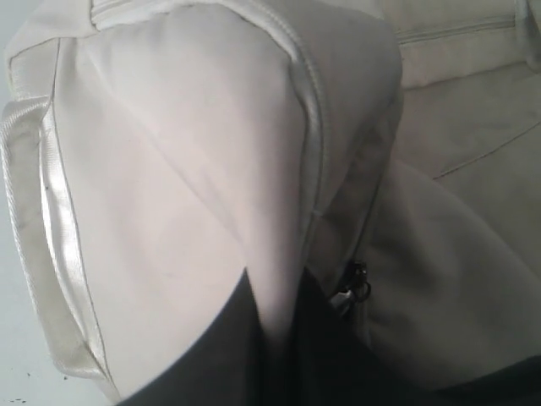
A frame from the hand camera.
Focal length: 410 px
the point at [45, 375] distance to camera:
24.9cm
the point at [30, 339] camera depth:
25.4cm
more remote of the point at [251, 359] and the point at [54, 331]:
The point at [54, 331]
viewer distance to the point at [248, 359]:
7.2cm
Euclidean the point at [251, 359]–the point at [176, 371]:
1.3cm
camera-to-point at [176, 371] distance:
6.9cm
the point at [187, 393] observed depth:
6.2cm
